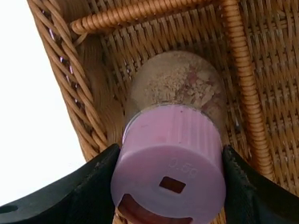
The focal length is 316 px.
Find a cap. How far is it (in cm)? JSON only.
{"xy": [168, 178], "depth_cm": 11.7}
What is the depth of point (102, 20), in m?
0.169
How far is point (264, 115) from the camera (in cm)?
23.8
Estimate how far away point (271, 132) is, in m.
0.244
